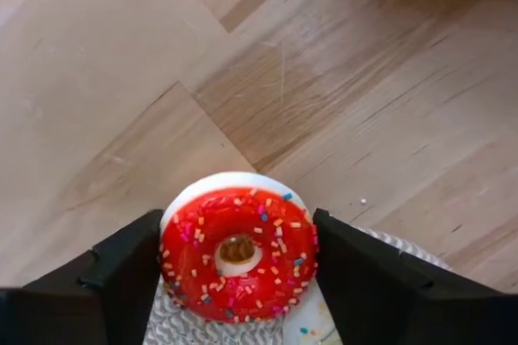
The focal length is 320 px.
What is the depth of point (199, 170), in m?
0.11
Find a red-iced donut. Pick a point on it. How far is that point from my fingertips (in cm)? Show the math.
Where the fingertips would meet: pixel (241, 228), depth ≈ 11.0 cm
Red-iced donut: pixel (239, 247), depth ≈ 9.2 cm
Ahead = object depth − fingertip depth = 9.2 − 11.0 = -1.8 cm
Right of the fingertips ≈ -0.2 cm
Down from the fingertips ≈ 0.2 cm
Distance = √(ahead² + right² + down²) = √((-1.8)² + (-0.2)² + 0.2²) = 1.8 cm
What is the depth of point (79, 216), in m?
0.11
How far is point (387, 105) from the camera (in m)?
0.11
